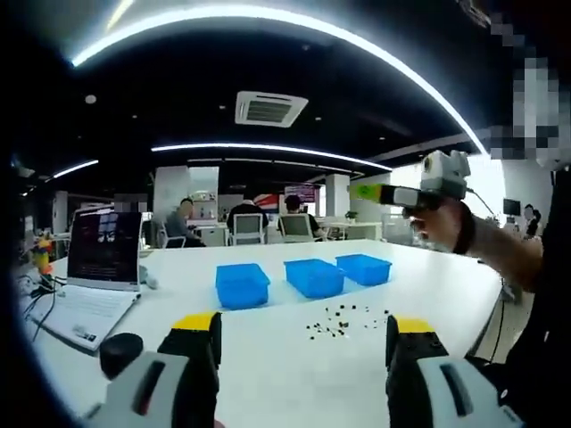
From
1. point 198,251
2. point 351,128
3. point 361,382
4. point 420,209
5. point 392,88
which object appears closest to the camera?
point 361,382

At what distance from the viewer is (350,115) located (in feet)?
8.287

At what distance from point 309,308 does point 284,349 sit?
0.472ft

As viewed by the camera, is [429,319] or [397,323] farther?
[429,319]

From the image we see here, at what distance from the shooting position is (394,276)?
55.0 cm

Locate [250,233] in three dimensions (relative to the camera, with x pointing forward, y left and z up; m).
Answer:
(2.810, 0.738, -0.046)

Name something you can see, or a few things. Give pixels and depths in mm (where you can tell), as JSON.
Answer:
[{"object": "white table", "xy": [268, 366], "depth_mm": 198}, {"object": "mouse", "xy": [120, 352]}]

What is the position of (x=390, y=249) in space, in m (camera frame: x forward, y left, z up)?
(1.043, -0.554, -0.115)

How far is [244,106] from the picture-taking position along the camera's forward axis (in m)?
2.071

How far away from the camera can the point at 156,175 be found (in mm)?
3866

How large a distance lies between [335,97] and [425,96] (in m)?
1.304

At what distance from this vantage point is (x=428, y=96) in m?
1.620

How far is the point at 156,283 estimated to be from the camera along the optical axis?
0.411 meters

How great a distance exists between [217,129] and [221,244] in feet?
6.901

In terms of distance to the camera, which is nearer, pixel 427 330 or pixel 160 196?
pixel 427 330

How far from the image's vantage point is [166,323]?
25.8 cm

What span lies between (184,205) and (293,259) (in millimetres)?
2557

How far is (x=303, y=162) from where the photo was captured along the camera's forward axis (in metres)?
5.009
